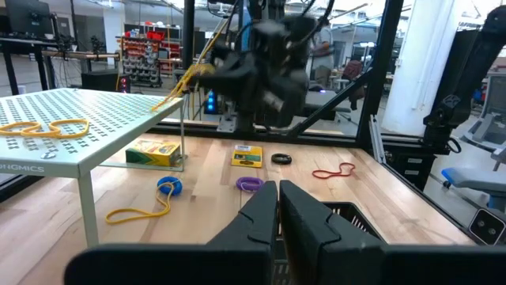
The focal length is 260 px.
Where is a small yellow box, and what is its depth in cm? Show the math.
Pixel: (247, 157)
Edges: (233, 155), (262, 157)
Size in pixels = sqrt((262 - 233)**2 + (157 - 155)**2) = 29 px
True size ~ 7.1 cm
Distance = focal length * true size / size in pixels = 260 * 7.1 / 29 = 63.7 cm
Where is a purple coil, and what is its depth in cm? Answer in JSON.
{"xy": [248, 184], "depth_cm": 50.2}
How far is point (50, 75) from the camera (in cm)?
387.8
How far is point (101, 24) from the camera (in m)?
3.979
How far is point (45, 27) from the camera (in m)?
3.676
